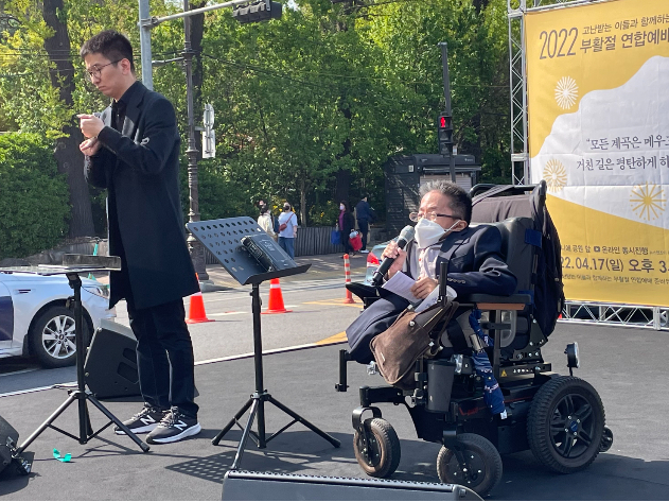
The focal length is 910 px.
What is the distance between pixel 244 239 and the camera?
532 cm

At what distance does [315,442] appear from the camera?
565 centimetres

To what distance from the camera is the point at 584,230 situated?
10.8m

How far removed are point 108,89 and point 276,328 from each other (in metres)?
6.68

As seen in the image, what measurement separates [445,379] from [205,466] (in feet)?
5.10

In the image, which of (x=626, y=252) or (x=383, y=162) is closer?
(x=626, y=252)

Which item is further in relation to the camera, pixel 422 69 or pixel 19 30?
pixel 422 69

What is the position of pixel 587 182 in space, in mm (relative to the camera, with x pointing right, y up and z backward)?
(2990, 813, -10705)

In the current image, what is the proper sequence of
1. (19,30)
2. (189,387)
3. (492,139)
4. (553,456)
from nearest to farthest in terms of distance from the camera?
(553,456) → (189,387) → (19,30) → (492,139)

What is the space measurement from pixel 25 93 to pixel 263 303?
45.8ft

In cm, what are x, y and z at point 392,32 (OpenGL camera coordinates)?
(233, 873, -3625)

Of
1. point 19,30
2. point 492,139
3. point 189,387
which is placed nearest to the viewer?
point 189,387

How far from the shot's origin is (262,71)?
1140 inches

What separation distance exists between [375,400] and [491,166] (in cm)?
3577

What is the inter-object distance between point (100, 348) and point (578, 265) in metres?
6.24

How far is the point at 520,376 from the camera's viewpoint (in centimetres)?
511

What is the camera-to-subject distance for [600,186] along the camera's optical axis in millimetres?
10588

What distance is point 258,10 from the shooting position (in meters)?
16.7

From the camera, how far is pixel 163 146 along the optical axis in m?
5.44

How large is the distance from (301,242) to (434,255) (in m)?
24.5

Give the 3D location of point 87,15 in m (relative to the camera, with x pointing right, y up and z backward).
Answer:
(-7.14, 6.81, -26.23)

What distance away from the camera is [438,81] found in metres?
35.7

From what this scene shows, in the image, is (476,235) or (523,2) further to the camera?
(523,2)
